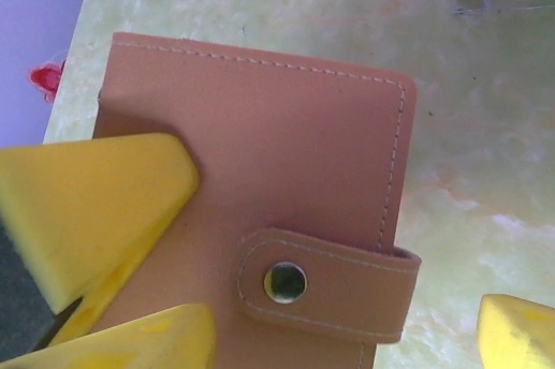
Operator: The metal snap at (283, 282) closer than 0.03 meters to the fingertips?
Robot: Yes.
